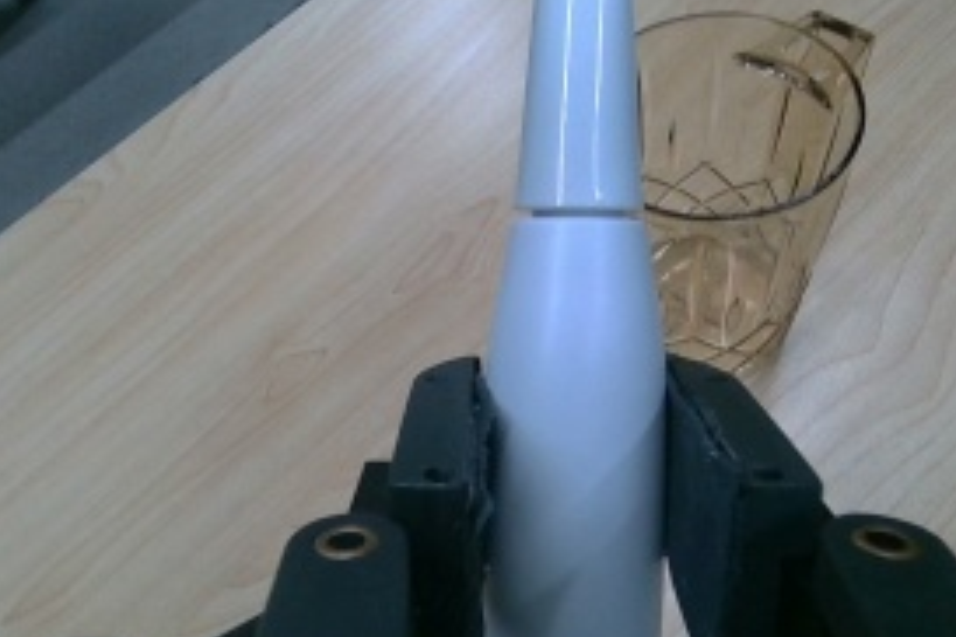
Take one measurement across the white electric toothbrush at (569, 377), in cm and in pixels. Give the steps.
Real size ≈ 2.2 cm
Opposite edges: (488, 376), (663, 380)
Apparent size = √((663 - 488)² + (380 - 376)²) = 175 px
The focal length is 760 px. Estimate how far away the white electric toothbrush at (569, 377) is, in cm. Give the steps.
Distance from the camera = focal length · real size / apparent size = 760 · 2.2 / 175 = 9.6 cm
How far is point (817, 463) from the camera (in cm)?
25.7
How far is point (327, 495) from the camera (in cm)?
28.4
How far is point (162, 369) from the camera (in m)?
0.32
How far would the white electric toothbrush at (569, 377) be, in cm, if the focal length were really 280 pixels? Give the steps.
Distance from the camera = focal length · real size / apparent size = 280 · 2.2 / 175 = 3.5 cm
